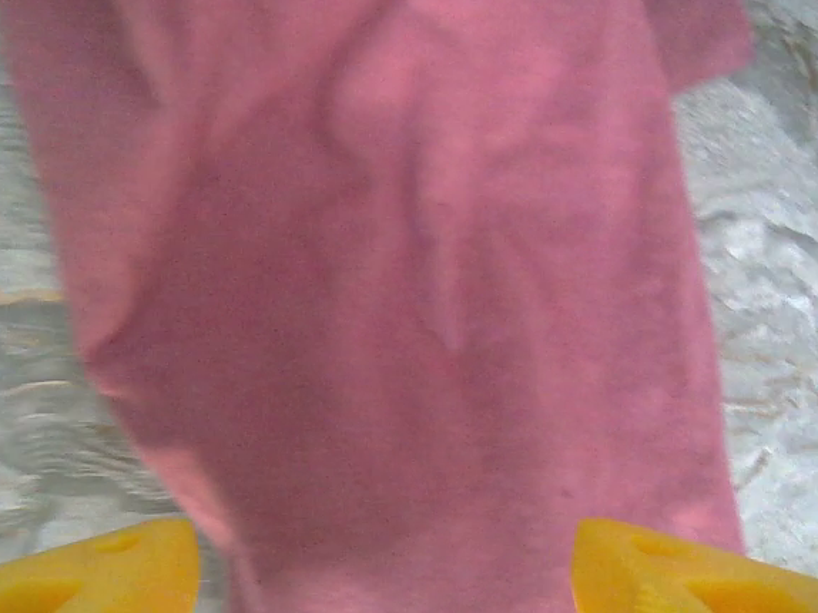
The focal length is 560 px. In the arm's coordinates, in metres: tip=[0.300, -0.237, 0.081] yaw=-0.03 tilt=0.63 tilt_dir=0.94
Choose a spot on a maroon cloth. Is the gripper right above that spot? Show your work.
Maroon cloth: pixel (398, 282)
Spot straight below the gripper: (302, 487)
Offset right in the image ≈ 0.027 m
Offset up in the image ≈ 0.055 m
Image right, in the arm's axes = (cos(yaw), sin(yaw)) = (cos(-0.03), sin(-0.03)) = (1.000, -0.030)
Image up, in the arm's axes = (-sin(yaw), cos(yaw)) = (0.030, 1.000)
Move = offset right × image right + offset up × image up = 0.027 × (1.000, -0.030) + 0.055 × (0.030, 1.000) = (0.029, 0.054) m
New position = tip + move = (0.300, -0.237) + (0.029, 0.054) = (0.329, -0.183) m
Length of the move = √(0.029² + 0.054²) = 0.061 m
Lined up (within 0.02 m)? 0.061 ≥ 0.02, so no
